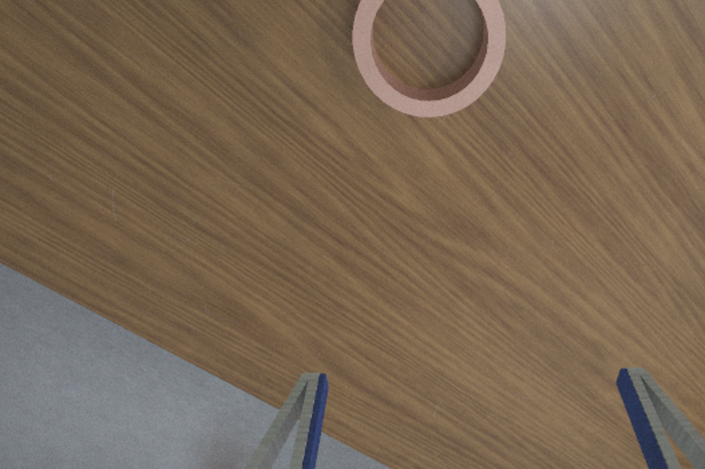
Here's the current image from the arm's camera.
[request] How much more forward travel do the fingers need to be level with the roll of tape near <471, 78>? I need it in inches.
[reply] Roughly 11.5 in
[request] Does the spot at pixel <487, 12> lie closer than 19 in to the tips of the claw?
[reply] Yes
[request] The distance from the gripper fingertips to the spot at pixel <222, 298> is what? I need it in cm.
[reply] Roughly 43.9 cm
